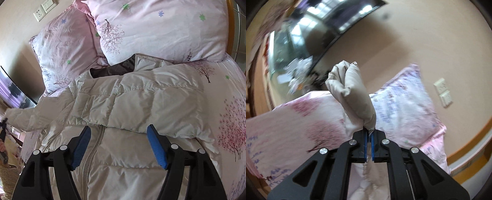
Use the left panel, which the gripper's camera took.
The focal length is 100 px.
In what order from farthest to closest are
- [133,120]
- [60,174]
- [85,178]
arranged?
[133,120]
[85,178]
[60,174]

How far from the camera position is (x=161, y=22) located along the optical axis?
0.223m

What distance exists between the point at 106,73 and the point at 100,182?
0.358 meters

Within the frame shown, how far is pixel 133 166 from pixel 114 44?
1.230 feet

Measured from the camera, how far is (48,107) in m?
0.358

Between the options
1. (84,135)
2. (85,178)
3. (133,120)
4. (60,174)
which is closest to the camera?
(60,174)

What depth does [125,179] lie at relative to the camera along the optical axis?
12.4cm

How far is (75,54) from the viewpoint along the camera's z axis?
39.0cm

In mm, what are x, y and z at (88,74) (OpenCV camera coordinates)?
(-144, -107, 396)

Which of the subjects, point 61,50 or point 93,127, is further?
point 61,50

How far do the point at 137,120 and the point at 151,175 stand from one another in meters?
0.121

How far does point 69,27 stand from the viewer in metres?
0.319

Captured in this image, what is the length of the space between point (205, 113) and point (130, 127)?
163mm

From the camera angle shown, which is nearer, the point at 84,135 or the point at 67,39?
the point at 84,135

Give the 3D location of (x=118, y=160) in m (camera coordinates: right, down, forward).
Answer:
(-0.007, 0.103, 0.153)

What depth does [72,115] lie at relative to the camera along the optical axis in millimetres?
301

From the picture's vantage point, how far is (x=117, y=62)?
0.385m

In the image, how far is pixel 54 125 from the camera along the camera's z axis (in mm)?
294

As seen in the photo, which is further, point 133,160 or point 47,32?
point 47,32

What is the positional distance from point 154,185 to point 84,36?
20.55 inches

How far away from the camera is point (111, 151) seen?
0.169 meters

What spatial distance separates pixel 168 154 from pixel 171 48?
30.6cm

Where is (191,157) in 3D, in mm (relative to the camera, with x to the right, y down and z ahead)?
(59, 48, 62)
